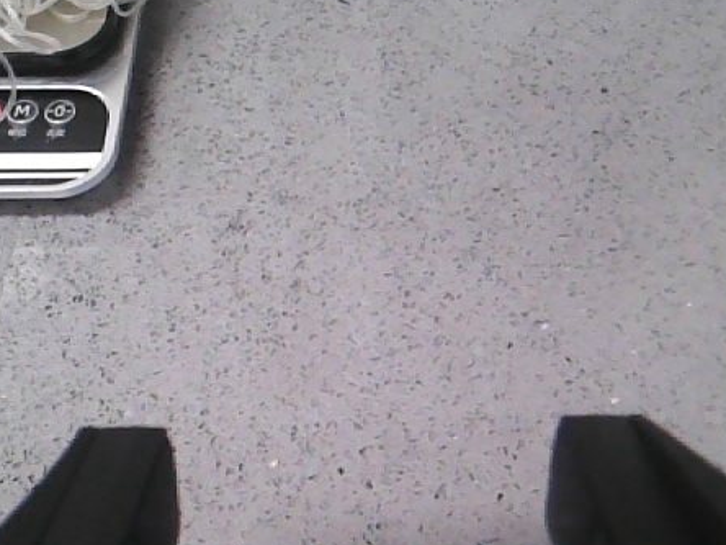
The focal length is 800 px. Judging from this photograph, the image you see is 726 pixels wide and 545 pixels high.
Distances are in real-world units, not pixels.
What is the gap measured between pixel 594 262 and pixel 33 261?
0.214m

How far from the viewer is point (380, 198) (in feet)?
1.061

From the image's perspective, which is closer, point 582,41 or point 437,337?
point 437,337

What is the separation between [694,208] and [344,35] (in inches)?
6.68

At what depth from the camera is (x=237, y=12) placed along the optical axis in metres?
0.377

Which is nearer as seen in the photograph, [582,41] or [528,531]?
[528,531]

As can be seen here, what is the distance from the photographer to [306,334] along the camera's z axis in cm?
29.2

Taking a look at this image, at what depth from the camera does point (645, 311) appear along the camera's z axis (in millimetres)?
298

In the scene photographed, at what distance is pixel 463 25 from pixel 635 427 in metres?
0.304

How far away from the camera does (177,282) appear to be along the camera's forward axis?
0.302m

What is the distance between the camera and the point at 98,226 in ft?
1.032

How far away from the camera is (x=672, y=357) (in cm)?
28.9

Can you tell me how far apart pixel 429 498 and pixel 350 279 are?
0.086 metres

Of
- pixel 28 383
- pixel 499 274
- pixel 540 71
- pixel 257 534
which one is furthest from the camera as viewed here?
pixel 540 71

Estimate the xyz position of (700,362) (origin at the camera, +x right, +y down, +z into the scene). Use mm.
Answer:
(119, 32, 288)

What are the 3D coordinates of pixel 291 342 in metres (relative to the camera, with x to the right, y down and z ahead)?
(-0.026, 0.025, 0.290)

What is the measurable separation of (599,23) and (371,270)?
17.1 centimetres

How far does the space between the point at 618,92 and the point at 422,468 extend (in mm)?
190

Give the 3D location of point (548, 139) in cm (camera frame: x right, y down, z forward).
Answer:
(7.8, -5.6, 34.0)

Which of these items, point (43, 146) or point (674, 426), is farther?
point (43, 146)

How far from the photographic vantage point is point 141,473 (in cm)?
9.4

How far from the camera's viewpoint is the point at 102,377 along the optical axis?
0.926 ft

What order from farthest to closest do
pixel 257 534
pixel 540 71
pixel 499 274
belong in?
pixel 540 71
pixel 499 274
pixel 257 534
